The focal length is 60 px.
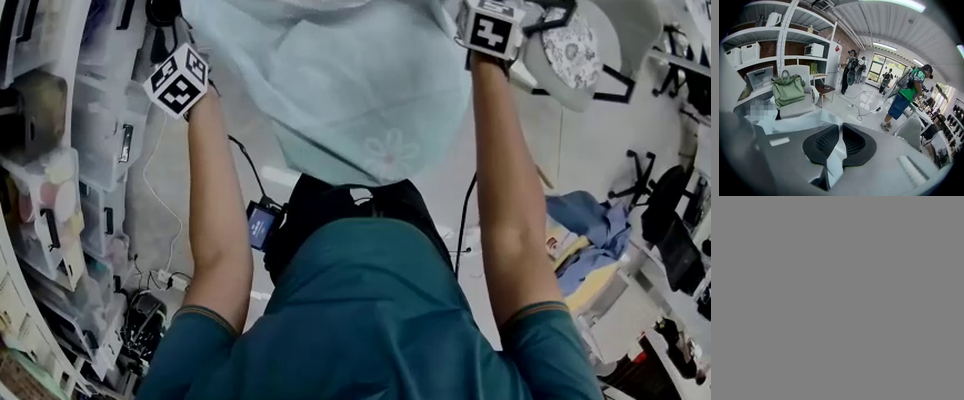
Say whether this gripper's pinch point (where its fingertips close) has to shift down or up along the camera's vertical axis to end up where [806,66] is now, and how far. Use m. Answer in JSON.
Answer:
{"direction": "up", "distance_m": 0.511}

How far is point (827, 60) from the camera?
1.22 m

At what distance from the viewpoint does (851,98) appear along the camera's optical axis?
6.472ft

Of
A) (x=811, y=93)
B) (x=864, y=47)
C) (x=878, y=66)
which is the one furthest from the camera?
(x=878, y=66)

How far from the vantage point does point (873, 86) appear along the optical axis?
14.302ft

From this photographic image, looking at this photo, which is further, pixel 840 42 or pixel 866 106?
pixel 840 42

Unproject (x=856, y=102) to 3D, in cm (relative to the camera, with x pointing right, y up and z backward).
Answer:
(51.4, -20.8, -183.0)

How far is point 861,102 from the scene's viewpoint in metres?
1.88

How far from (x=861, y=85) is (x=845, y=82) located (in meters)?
2.17

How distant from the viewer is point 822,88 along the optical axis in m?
1.23

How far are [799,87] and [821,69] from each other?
964mm

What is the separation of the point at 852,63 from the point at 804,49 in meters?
1.43

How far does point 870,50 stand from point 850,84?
4093 millimetres

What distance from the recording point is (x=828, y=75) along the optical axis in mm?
1593

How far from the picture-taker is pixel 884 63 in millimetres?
3561

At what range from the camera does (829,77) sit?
65.46 inches

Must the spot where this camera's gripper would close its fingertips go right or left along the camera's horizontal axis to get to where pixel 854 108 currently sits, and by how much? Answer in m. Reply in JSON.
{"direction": "right", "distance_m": 0.385}

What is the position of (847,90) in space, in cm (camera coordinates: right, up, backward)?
(27.4, 25.6, -250.5)

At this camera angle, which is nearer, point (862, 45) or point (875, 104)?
point (875, 104)

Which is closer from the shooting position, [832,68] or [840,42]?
[832,68]

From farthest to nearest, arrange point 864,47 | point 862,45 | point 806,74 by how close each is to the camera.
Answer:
1. point 864,47
2. point 862,45
3. point 806,74

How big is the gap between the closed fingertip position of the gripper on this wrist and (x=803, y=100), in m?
0.83

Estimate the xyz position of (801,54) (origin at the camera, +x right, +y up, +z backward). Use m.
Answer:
(-1.041, 1.099, -1.123)

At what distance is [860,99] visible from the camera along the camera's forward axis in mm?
2039

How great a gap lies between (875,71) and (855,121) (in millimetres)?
4747

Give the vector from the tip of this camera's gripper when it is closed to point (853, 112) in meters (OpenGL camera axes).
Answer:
(0.307, -0.367, -1.291)

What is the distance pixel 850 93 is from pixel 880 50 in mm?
4257
